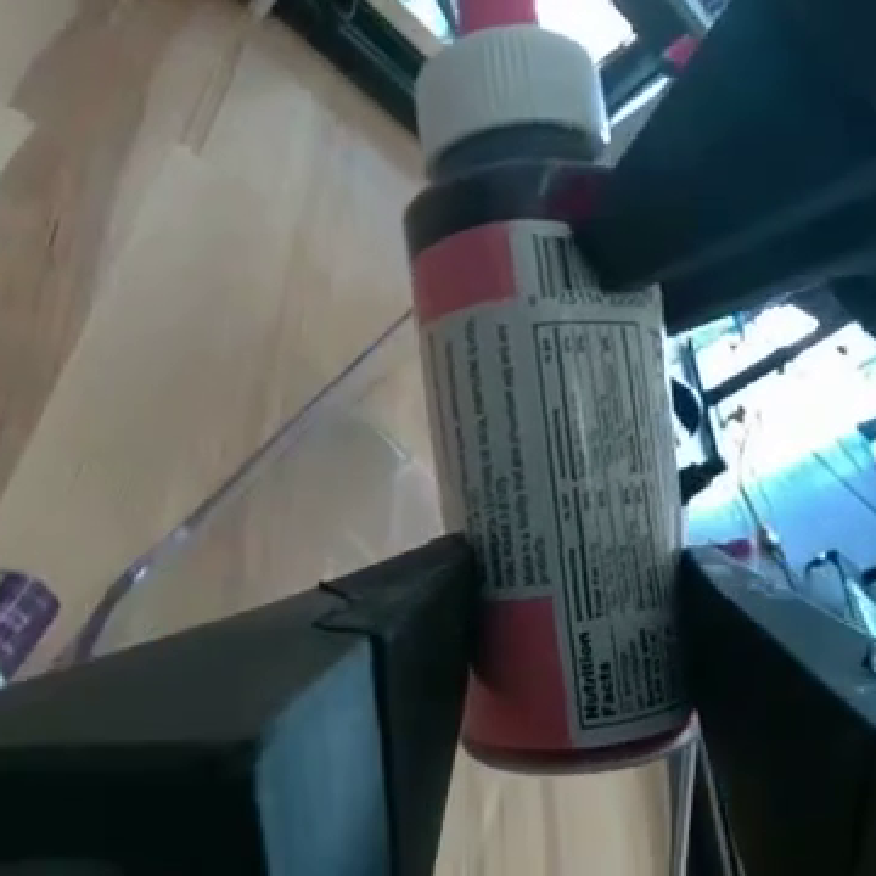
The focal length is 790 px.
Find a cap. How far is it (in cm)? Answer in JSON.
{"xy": [512, 76], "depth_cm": 10.3}
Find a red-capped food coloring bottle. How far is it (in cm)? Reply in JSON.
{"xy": [546, 368], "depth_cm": 9.8}
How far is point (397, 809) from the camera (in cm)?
6.6
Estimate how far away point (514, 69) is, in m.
0.10
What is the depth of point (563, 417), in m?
0.10
